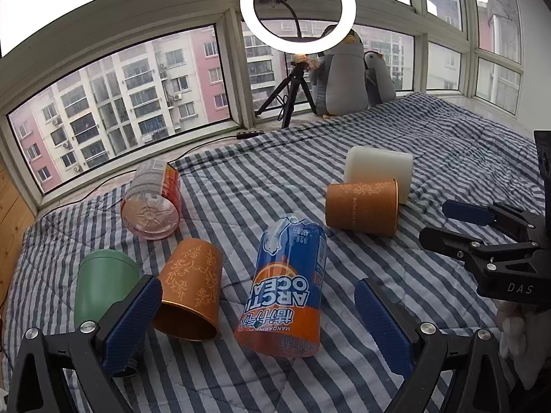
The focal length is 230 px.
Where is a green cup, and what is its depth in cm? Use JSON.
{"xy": [105, 285], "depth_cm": 17.2}
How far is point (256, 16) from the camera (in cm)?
40.3
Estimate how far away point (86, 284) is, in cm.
16.6
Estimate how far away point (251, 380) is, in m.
0.157
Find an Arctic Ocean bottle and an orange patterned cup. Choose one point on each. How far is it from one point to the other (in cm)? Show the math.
Arctic Ocean bottle: pixel (288, 287), depth ~ 16.4 cm
Orange patterned cup: pixel (191, 295), depth ~ 16.7 cm
Difference across the image ~ 7.4 cm
Depth difference = 16.7 - 16.4 = 0.3 cm
Total distance = sqrt(difference across the image**2 + depth difference**2) = sqrt(7.4**2 + 0.3**2) = 7.4 cm
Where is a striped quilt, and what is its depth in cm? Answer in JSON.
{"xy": [334, 386], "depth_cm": 14.2}
